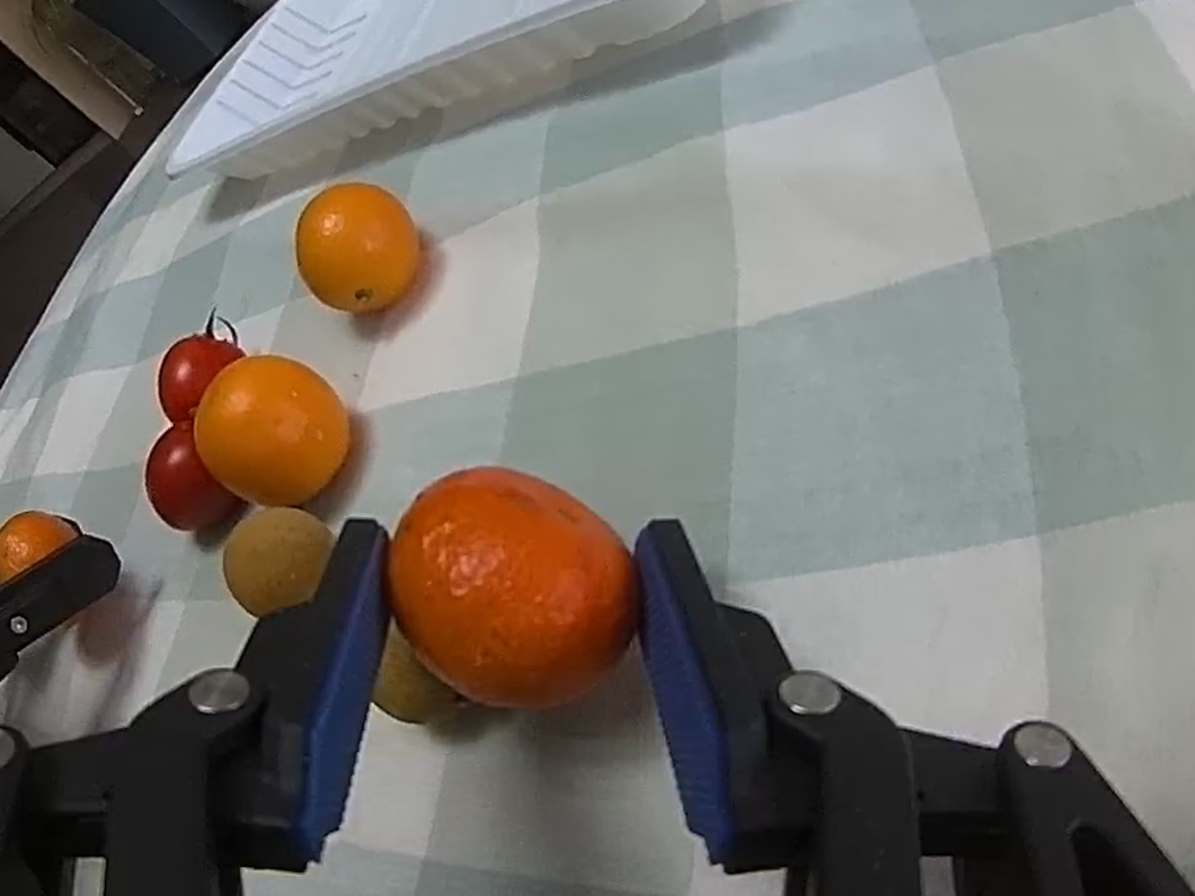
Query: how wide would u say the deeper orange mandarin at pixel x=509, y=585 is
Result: Maybe 3.7 centimetres.
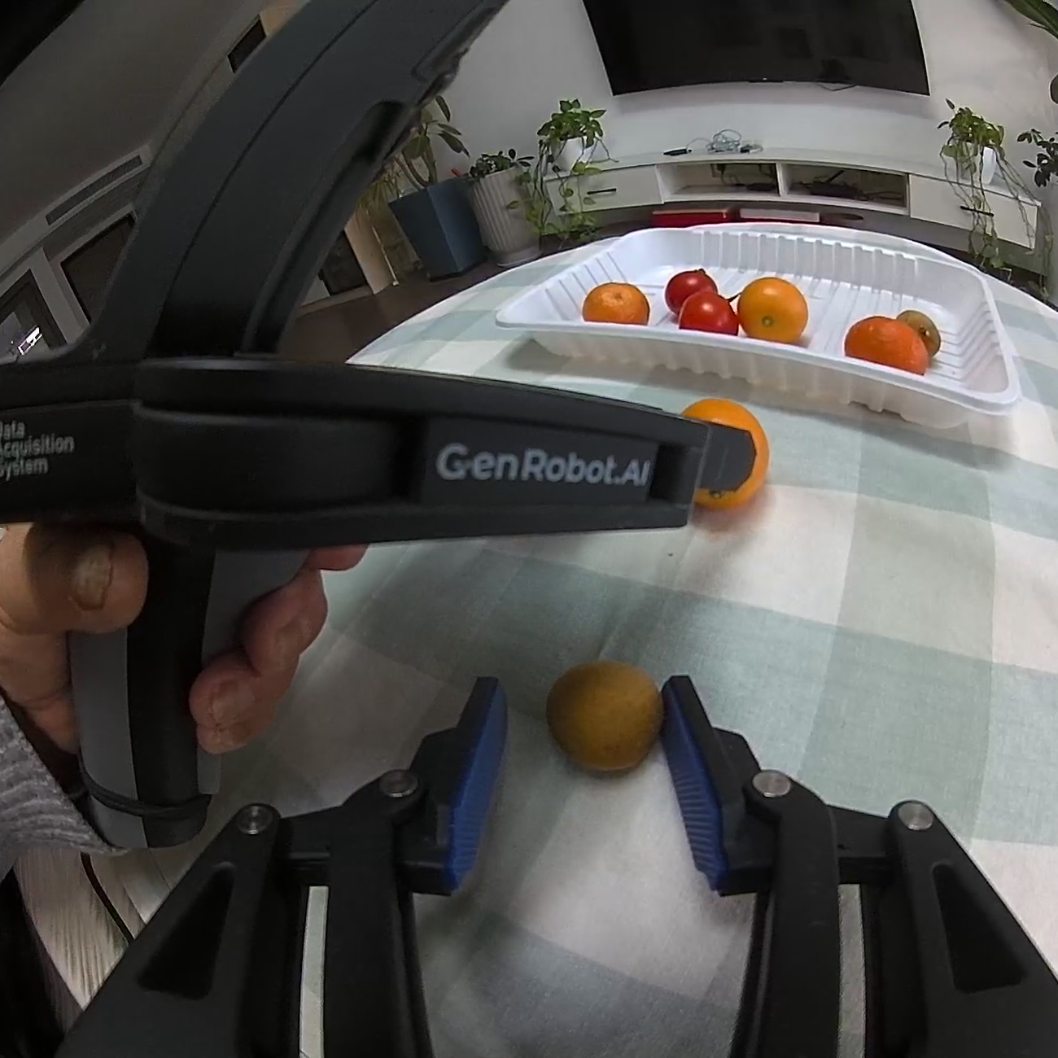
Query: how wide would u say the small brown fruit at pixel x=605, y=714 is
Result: Maybe 2.7 centimetres.
